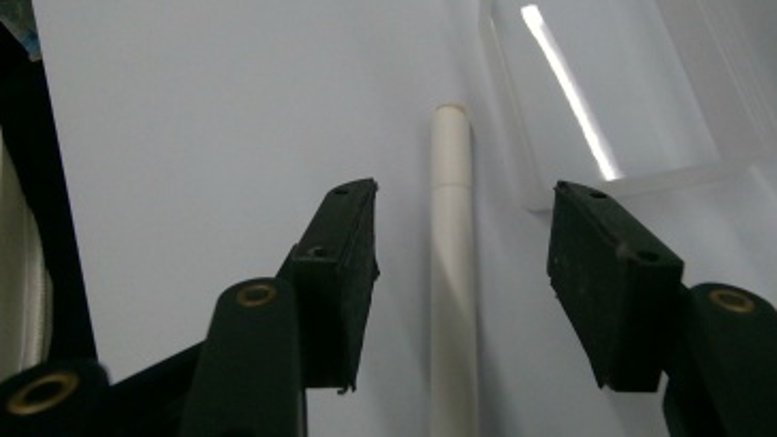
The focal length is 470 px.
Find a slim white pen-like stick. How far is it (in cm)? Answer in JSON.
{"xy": [453, 246], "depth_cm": 13.9}
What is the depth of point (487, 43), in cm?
17.0
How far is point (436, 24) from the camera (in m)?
0.173
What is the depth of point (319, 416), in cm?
13.2
